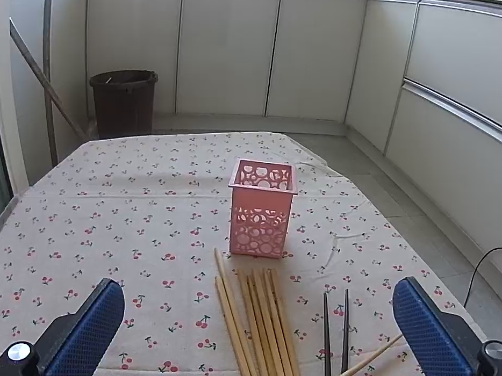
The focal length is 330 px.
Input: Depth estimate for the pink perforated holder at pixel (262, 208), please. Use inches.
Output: 14.9 inches.
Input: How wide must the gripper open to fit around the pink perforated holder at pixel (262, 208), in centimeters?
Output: 6.9 centimeters.
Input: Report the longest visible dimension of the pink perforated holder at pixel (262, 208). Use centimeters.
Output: 12.4 centimeters.
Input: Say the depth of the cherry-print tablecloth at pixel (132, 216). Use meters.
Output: 0.458 meters.
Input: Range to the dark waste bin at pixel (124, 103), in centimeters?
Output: 104.4 centimeters.
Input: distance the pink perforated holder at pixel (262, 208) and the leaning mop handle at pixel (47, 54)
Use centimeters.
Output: 67.0 centimeters.
